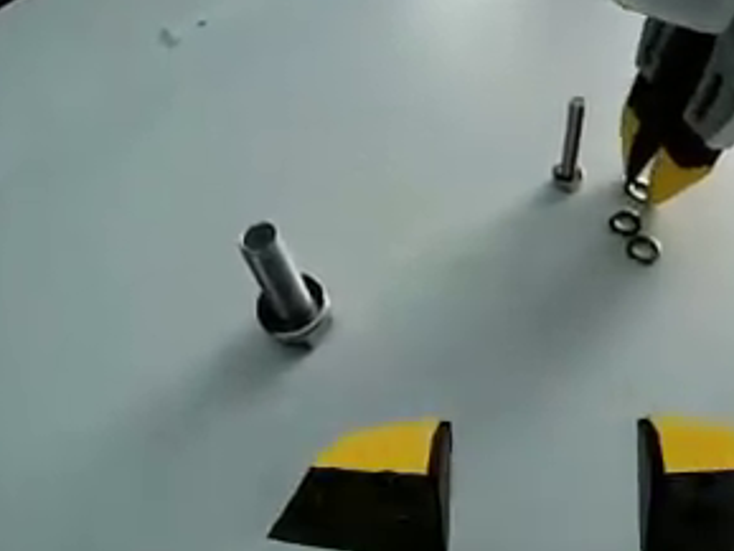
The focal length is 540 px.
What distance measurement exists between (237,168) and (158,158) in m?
0.078

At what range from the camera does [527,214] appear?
11.62 inches

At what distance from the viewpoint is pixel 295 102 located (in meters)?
0.397

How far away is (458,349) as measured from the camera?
25.5 centimetres

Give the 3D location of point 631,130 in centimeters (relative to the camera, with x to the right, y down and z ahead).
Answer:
(14.7, -8.1, 26.7)

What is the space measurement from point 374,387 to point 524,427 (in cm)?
7.1

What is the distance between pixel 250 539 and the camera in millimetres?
218

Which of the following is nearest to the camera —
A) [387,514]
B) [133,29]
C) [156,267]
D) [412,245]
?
[387,514]

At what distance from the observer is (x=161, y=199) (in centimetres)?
35.8

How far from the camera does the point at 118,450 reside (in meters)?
0.253

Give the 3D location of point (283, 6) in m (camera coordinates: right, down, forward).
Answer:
(-0.103, -0.271, 0.513)

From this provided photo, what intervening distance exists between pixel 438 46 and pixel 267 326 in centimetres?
28.5

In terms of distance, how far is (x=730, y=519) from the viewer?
64mm

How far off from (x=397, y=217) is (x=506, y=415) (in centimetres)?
13.3

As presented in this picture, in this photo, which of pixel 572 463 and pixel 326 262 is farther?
pixel 326 262

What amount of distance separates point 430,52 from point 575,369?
295 mm

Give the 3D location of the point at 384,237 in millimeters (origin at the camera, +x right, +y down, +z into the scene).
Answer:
(10, -21, 304)

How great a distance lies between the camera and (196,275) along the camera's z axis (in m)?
0.312

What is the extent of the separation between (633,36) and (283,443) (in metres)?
0.420

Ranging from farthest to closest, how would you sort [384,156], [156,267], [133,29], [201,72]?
1. [133,29]
2. [201,72]
3. [384,156]
4. [156,267]

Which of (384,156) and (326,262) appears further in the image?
(384,156)

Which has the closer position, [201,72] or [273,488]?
[273,488]

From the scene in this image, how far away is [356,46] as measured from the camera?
43.6cm
